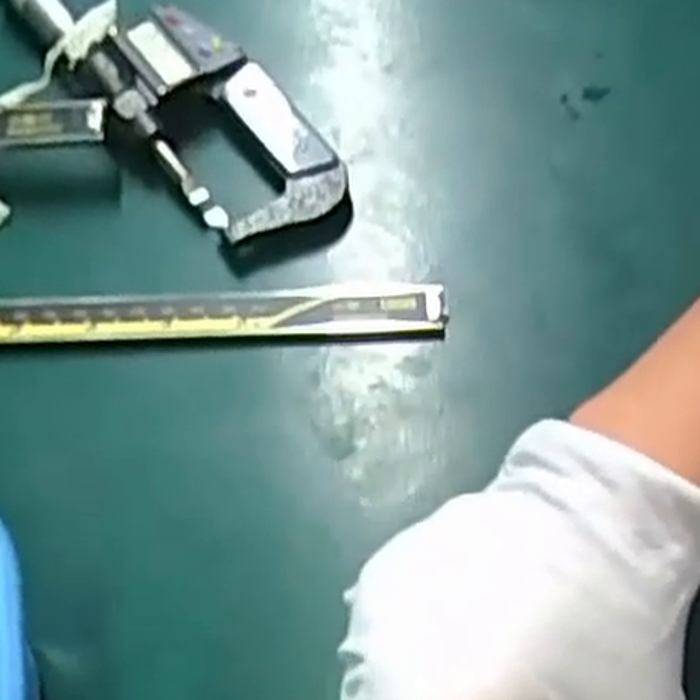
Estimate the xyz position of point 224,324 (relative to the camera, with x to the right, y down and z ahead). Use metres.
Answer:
(-0.041, -0.007, 0.383)

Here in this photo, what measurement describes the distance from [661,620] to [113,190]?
26.7 centimetres

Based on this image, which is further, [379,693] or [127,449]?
[127,449]

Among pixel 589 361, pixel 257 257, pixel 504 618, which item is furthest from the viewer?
pixel 257 257

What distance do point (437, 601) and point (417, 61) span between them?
0.24m

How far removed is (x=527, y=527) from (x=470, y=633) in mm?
33

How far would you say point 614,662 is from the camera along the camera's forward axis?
9.97 inches

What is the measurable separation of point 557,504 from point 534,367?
0.317 ft

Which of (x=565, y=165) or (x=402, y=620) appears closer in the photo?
(x=402, y=620)

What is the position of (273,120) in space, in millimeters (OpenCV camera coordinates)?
(-26, -79, 417)

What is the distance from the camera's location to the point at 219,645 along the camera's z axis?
33.2 centimetres

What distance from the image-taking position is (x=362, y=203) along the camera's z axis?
40.9cm

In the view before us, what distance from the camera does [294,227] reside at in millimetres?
400

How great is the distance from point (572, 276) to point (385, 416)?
8.3 cm

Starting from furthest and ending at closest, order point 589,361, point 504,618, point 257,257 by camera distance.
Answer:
point 257,257 > point 589,361 > point 504,618

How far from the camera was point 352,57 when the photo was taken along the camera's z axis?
0.45m

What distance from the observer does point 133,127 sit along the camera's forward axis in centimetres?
42.1

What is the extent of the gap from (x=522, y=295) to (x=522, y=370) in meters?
0.03

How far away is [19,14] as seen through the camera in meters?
0.46

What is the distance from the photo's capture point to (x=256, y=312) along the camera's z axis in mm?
384

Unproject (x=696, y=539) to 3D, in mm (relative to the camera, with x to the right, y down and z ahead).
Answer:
(86, 47, 269)

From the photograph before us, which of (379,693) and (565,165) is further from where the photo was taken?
(565,165)

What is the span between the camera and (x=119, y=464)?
14.28 inches
